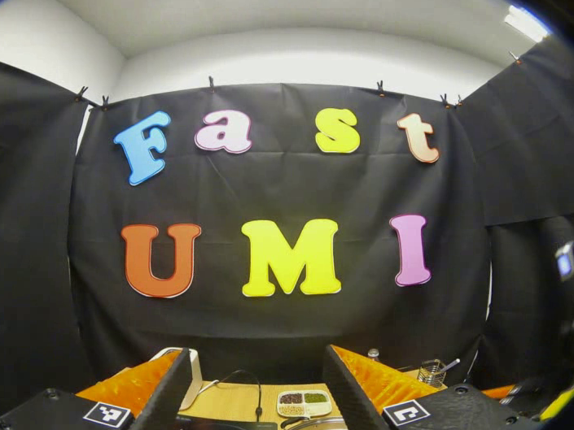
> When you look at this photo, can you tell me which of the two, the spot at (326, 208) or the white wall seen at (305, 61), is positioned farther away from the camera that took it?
white wall seen at (305, 61)
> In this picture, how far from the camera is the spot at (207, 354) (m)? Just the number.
0.741
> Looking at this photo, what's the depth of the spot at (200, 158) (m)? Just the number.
0.927
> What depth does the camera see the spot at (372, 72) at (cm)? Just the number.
119.0
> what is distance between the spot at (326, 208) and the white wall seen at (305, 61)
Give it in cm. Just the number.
98.5
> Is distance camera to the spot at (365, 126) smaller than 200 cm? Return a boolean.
true
